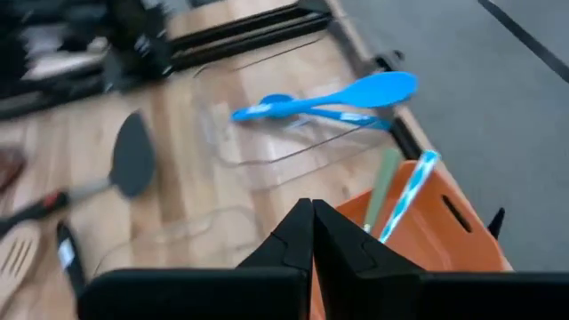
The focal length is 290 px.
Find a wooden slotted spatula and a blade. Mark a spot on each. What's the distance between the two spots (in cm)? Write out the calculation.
Wooden slotted spatula: pixel (20, 241), depth ≈ 39.1 cm
Blade: pixel (133, 154), depth ≈ 40.8 cm
Difference across the image ≈ 18.7 cm
Depth difference = 40.8 − 39.1 = 1.7 cm
Distance = √(difference across the image² + depth difference²) = √(18.7² + 1.7²) = 18.8 cm
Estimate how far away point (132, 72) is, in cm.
51.5
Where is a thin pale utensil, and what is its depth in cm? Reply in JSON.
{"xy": [370, 220], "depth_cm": 33.7}
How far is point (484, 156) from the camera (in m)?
1.315
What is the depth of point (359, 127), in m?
0.445
